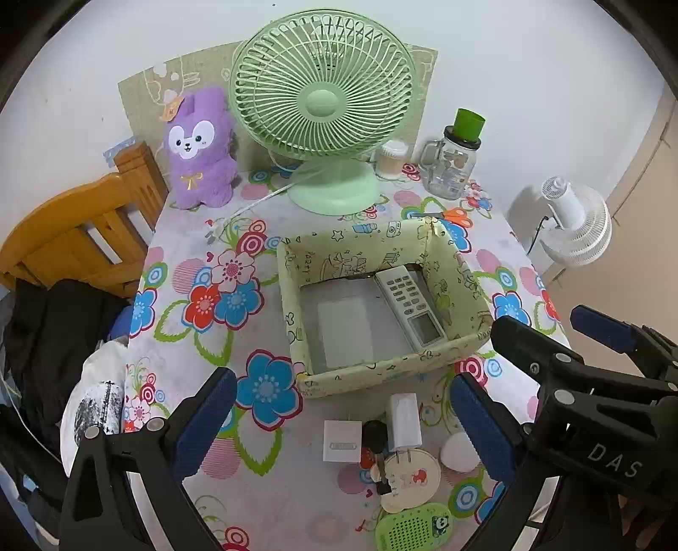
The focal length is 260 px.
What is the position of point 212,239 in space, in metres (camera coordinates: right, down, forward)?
(-0.212, -0.093, 0.381)

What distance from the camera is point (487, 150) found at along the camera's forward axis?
52.2 centimetres

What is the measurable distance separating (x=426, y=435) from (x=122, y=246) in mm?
770

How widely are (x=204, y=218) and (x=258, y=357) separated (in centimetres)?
28.2

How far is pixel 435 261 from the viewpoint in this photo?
30.8cm

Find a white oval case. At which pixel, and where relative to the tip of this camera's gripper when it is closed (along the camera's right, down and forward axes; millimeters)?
[458,453], offset (132, 144, 104)

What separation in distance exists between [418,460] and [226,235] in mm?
421

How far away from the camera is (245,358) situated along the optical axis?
29.4 cm

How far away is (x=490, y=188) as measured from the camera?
0.64 meters

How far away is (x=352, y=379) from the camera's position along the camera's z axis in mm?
214

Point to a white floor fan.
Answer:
(580, 225)

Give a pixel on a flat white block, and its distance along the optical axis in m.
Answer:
[345, 331], 0.277 m

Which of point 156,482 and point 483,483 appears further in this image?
point 483,483

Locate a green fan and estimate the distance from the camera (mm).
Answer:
(322,101), 215 mm

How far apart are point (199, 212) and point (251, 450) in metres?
0.41

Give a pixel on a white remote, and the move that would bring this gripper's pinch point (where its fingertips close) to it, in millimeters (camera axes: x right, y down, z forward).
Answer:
[409, 302], offset (83, -26, 181)

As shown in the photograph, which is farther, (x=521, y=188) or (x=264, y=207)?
(x=521, y=188)

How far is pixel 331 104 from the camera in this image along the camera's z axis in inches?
8.59

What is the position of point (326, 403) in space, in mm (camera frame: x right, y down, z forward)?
(-17, 121, 275)

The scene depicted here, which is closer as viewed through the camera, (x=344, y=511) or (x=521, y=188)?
(x=344, y=511)

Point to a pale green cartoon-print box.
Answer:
(381, 377)

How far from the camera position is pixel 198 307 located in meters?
0.32

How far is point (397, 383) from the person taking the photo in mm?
291
